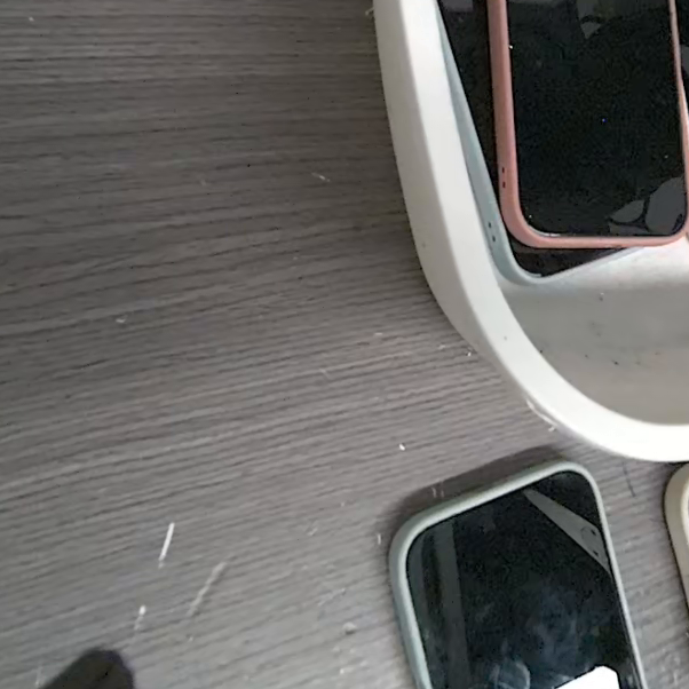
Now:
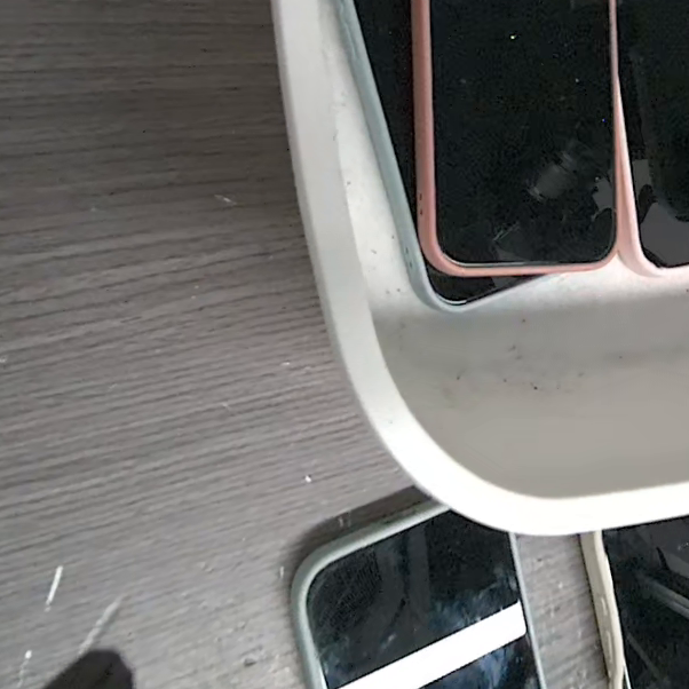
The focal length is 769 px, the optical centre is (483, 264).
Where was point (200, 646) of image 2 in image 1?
[303, 610]
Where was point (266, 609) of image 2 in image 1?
[364, 576]
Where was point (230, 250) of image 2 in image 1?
[326, 223]
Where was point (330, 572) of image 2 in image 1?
[425, 540]
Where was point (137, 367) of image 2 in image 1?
[242, 332]
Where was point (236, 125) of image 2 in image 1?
[329, 108]
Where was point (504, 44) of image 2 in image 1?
[574, 31]
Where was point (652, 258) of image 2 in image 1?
out of view
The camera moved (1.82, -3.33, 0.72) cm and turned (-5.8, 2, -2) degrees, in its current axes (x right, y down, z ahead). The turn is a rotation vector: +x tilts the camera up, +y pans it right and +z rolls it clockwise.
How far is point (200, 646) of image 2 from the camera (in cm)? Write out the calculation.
In image 1: (303, 610)
Lens distortion: small, but non-square pixels can throw off triangulation
Estimated depth: about 21.7 cm
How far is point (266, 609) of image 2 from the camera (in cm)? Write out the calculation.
In image 1: (364, 576)
Lens distortion: small, but non-square pixels can throw off triangulation
Estimated depth: about 22.6 cm
